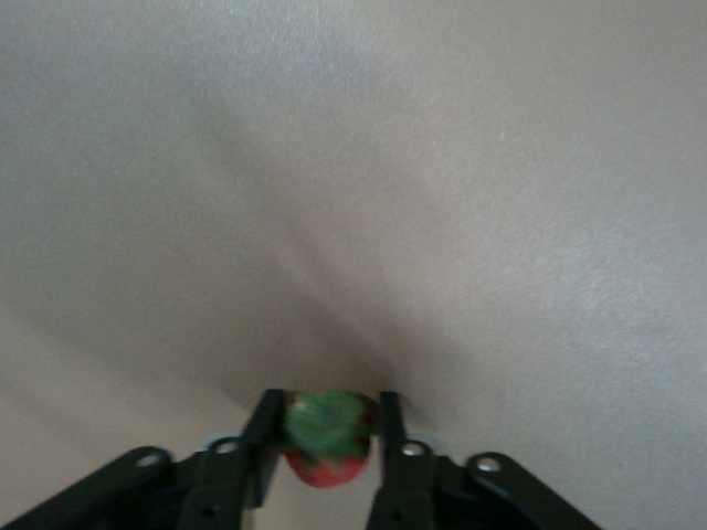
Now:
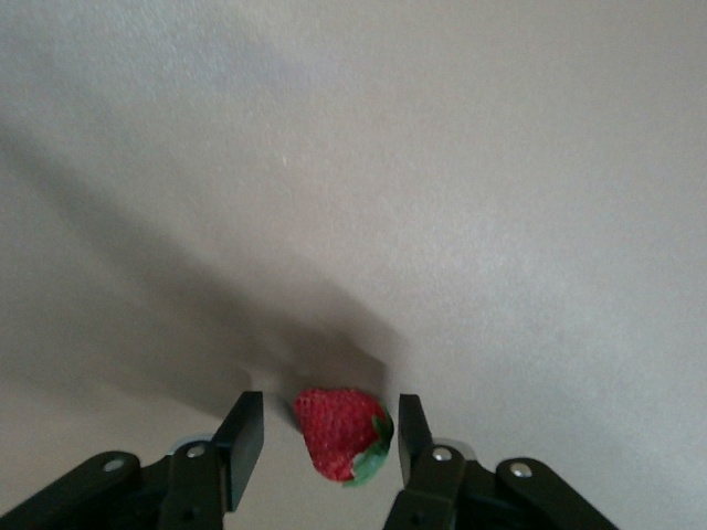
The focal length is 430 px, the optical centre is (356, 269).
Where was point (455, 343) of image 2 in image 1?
[683, 348]
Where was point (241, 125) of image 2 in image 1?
[464, 96]
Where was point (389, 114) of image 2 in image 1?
[629, 82]
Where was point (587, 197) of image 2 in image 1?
out of view
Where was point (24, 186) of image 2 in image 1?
[256, 156]
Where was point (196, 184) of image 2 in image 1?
[412, 157]
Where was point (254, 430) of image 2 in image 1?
on the gripper
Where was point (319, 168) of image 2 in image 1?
[543, 142]
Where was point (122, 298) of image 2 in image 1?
[328, 268]
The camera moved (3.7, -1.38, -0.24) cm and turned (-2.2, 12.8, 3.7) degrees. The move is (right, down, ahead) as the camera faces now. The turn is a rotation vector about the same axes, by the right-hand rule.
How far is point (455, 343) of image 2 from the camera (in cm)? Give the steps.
Same point in image 1: (683, 348)
Lens distortion: small
Without the rotation = (683, 348) rotated by (2.2, -12.8, -3.7) degrees = (554, 307)
Shift in x = 554 - 455 = 99 px
Pixels from centre = 554 - 356 = 198 px
Depth = (focal length * move right - pixels from centre * move ahead) / shift = (430 * 3.7 - 198 * (-0.24)) / 99 = (1591 - (-47.52)) / 99 = 1638.52 / 99 = 16.6 cm
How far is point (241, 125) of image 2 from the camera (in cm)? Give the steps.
Same point in image 1: (464, 96)
Lens distortion: small
Without the rotation = (464, 96) rotated by (2.2, -12.8, -3.7) degrees = (355, 78)
Shift in x = 355 - 241 = 114 px
Pixels from centre = 355 - 356 = -1 px
Depth = (focal length * move right - pixels from centre * move ahead) / shift = (430 * 3.7 - (-1) * (-0.24)) / 114 = (1591 - 0.24) / 114 = 1590.76 / 114 = 14.0 cm
